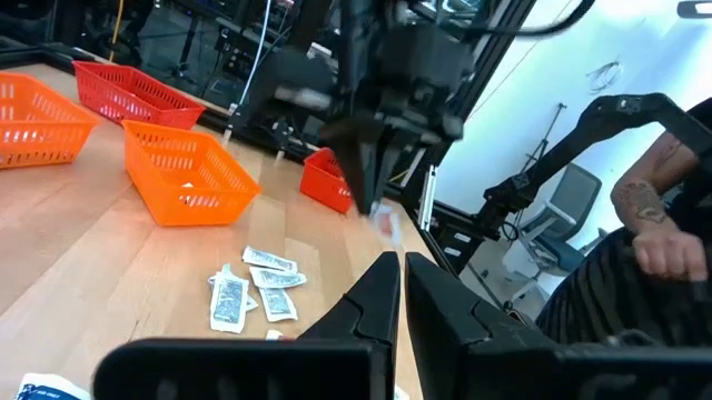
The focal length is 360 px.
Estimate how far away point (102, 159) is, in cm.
44.2
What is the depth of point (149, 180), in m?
0.38
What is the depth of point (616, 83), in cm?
214.7
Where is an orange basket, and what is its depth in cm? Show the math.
Pixel: (167, 153)
Opposite edges: (126, 169), (258, 192)
Size in the image = √((258 - 126)² + (192 - 169)²) = 134 px
Real size ≈ 15.6 cm
Depth = focal length × real size / size in the image = 360 × 15.6 / 134 = 41.9 cm
